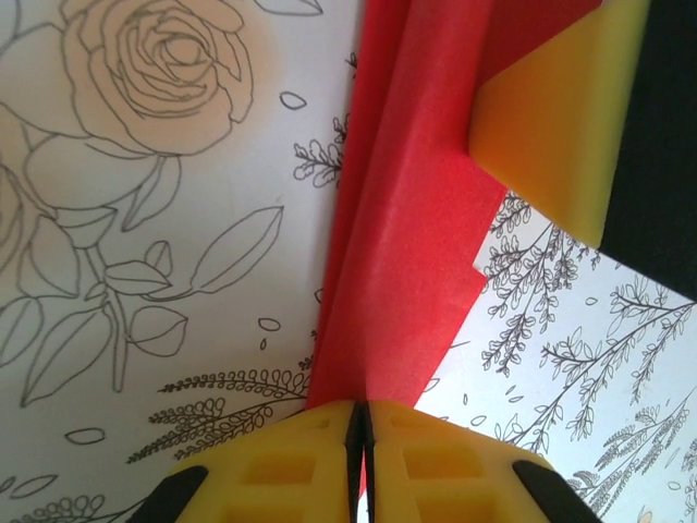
Report the depth value at the paper plane at column 403, row 251. I need it in meters. Answer: 0.088
Can you tell how far the spot at column 339, row 266 is from the camera in meters? Answer: 0.084
I want to know how far the spot at column 172, row 113 is from the camera. I need it in meters. Answer: 0.065
Work out how far the paper plane at column 403, row 251 is from the spot at column 181, row 74. I need it in meters. Answer: 0.051
